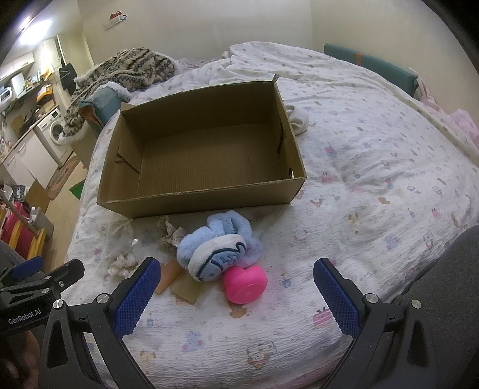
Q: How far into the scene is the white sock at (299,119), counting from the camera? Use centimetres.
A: 33.6 cm
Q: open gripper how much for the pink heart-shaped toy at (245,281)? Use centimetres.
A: 4.6 cm
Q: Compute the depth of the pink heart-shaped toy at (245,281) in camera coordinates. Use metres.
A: 0.174 m
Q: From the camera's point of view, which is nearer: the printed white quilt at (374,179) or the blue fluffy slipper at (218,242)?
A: the blue fluffy slipper
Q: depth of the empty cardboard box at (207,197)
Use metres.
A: 0.220 m
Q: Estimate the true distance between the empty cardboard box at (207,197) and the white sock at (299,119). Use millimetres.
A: 264 mm
